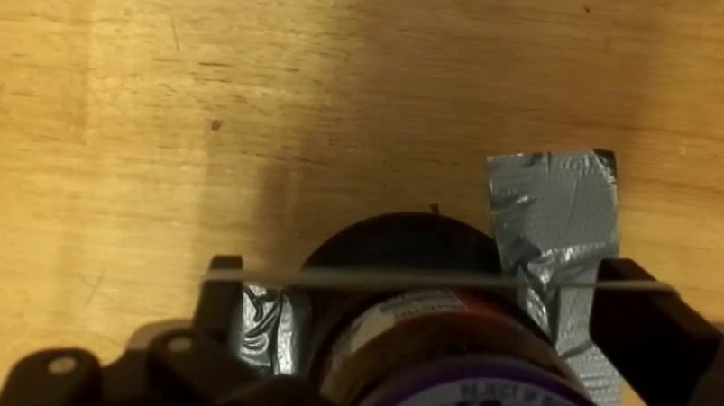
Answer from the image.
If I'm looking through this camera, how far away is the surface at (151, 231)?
I'd estimate 26.4 centimeters.

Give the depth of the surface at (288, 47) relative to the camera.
25.8 centimeters or so.

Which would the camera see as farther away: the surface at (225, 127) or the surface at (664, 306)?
The surface at (225, 127) is further.

